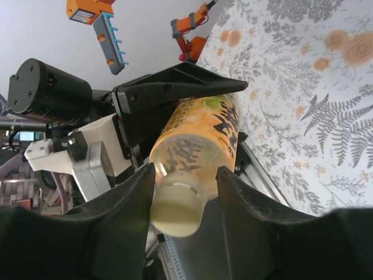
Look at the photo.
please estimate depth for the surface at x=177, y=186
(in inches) approximately 5.1 inches
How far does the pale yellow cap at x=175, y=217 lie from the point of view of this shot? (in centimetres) approximately 12.6 centimetres
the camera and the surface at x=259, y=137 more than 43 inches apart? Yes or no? no
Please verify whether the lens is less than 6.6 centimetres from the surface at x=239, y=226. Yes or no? no
